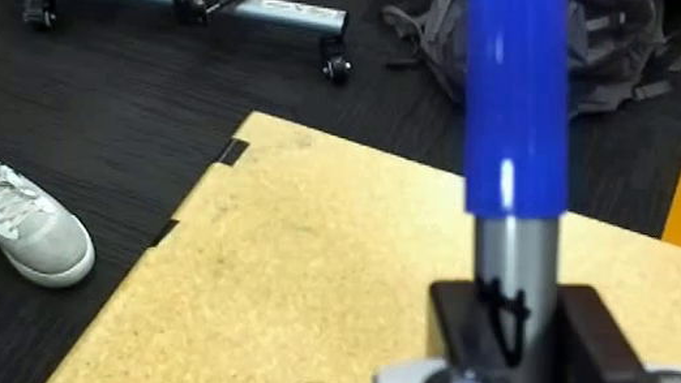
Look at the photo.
**Question:** Estimate depth: the blue cap seen at column 514, row 81.
**Answer:** 15.9 centimetres.

**Question:** Work out how far the point at column 339, row 300 is from the camera's viewpoint.
**Answer:** 43.6 centimetres.

**Question:** The point at column 158, row 347 from the blue cap seen at column 514, row 81, distance?
**Answer:** 29.6 centimetres.

**Question:** From the point at column 339, row 300, how far is the point at column 375, row 141?
**Answer:** 116.9 centimetres.

**Question:** From this vantage point, how far off is the point at column 184, row 146?
**Answer:** 159.3 centimetres.

